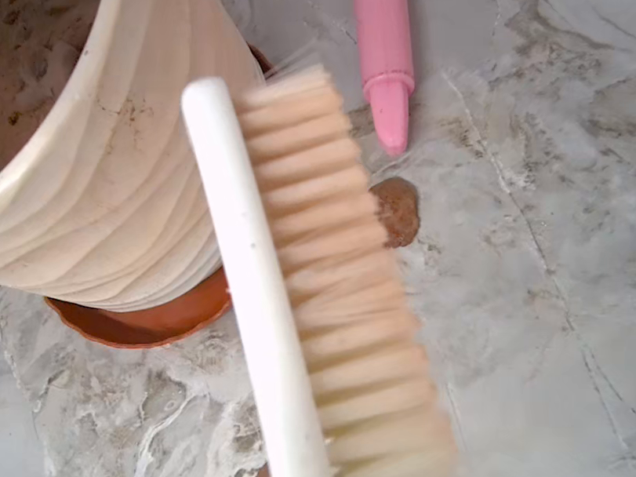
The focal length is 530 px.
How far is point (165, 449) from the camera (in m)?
0.35
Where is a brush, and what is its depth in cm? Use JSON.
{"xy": [357, 432], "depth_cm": 9.0}
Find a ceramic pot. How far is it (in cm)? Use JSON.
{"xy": [85, 227], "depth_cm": 22.7}
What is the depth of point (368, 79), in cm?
31.4
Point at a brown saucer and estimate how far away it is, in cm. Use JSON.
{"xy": [143, 328], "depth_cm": 36.0}
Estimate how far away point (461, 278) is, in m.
0.30
